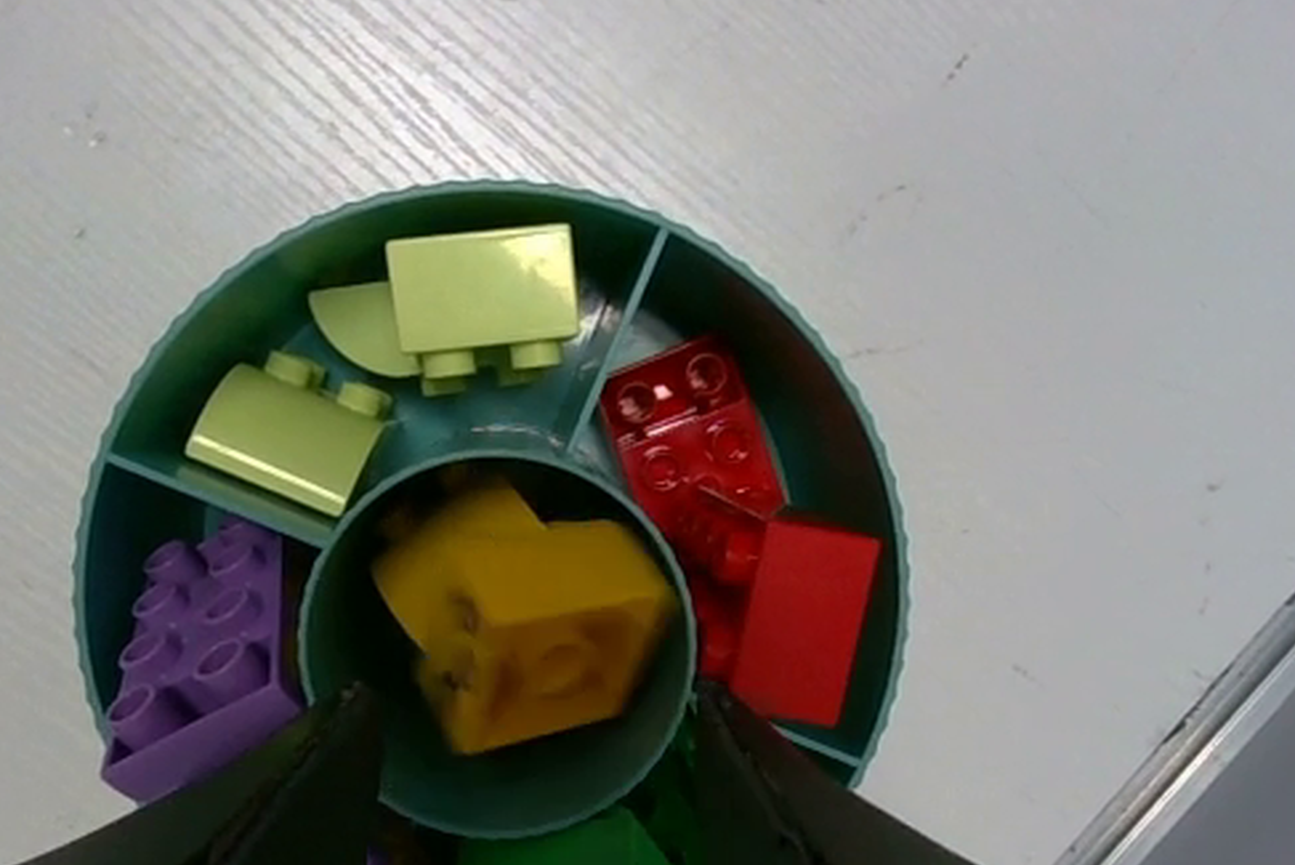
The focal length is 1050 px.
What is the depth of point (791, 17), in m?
0.259
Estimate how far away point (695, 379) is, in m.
0.227
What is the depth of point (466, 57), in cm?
25.6
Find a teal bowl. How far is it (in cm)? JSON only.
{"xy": [807, 395], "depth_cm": 20.2}
